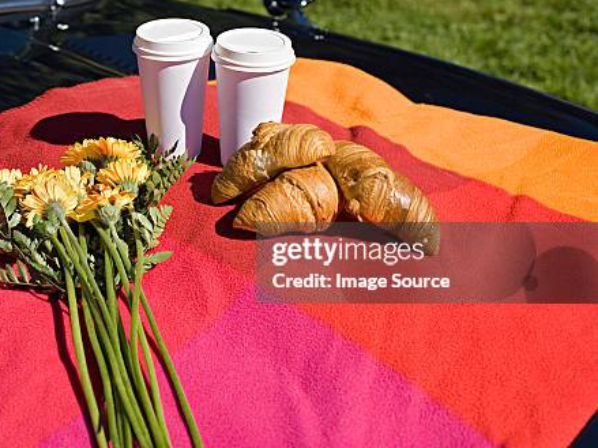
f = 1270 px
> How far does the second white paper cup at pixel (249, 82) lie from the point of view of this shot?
4.5 ft or so.
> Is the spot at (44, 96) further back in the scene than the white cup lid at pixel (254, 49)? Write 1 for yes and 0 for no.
1
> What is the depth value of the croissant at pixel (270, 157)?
It's 4.3 ft away.
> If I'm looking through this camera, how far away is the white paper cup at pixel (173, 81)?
About 4.6 ft from the camera.
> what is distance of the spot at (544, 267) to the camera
That's 4.2 ft.
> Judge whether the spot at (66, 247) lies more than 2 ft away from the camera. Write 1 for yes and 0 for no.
1
